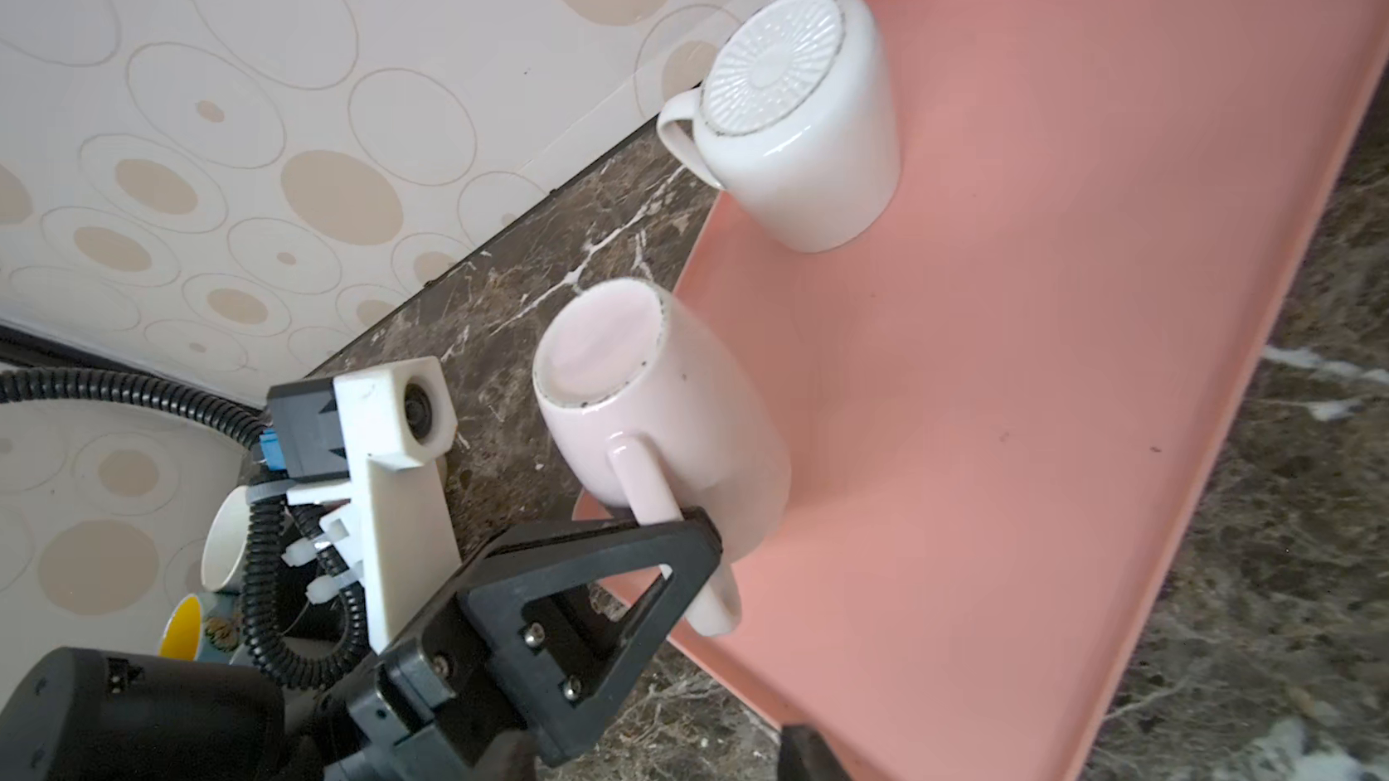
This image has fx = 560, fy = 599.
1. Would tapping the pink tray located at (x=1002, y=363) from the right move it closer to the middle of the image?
yes
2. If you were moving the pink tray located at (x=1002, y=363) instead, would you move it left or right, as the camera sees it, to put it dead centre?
left
